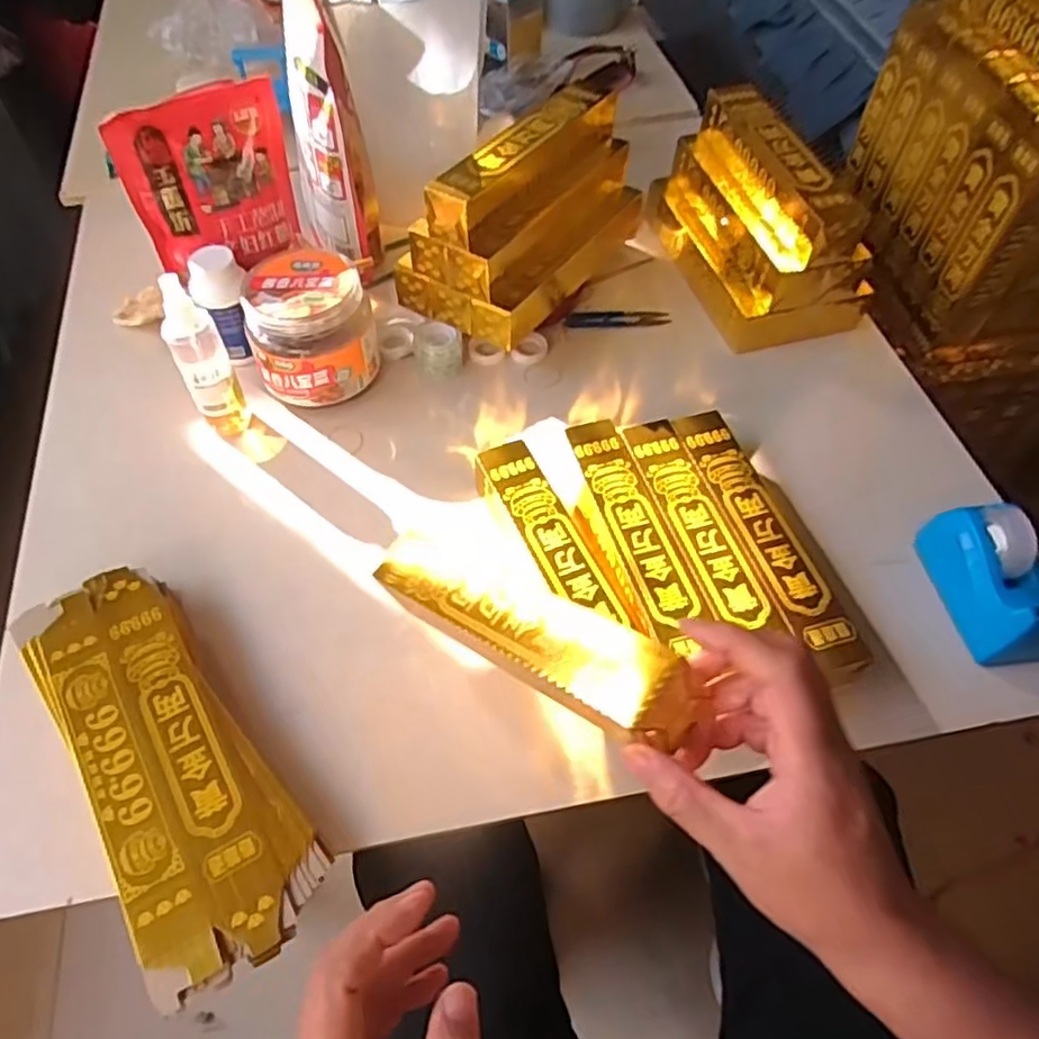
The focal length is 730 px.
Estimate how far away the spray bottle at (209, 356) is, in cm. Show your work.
Edges: (161, 276), (239, 436)
True span ~ 14.7 cm
Apparent span = sqrt((239 - 161)**2 + (436 - 276)**2) = 178 px
Depth = focal length * true span / apparent span = 730 * 14.7 / 178 = 60.3 cm
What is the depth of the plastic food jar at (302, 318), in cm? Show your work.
Edges: (310, 247), (310, 408)
True span ~ 14.4 cm
Apparent span = 408 - 247 = 161 px
Depth = focal length * true span / apparent span = 730 * 14.4 / 161 = 65.3 cm
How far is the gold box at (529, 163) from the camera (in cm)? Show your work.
Edges: (592, 86), (441, 238)
True span ~ 18.9 cm
Apparent span = sqrt((592 - 441)**2 + (238 - 86)**2) = 214 px
Depth = focal length * true span / apparent span = 730 * 18.9 / 214 = 64.5 cm
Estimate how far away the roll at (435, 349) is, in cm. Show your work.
Edges: (436, 320), (436, 377)
True span ~ 5.4 cm
Apparent span = 377 - 320 = 57 px
Depth = focal length * true span / apparent span = 730 * 5.4 / 57 = 69.2 cm
